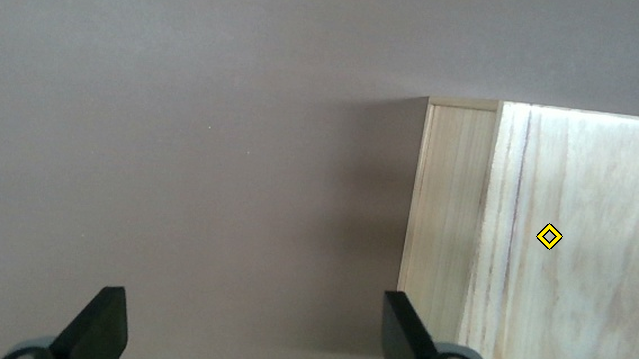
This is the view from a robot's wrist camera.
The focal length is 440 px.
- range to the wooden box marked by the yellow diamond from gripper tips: 15.3 in
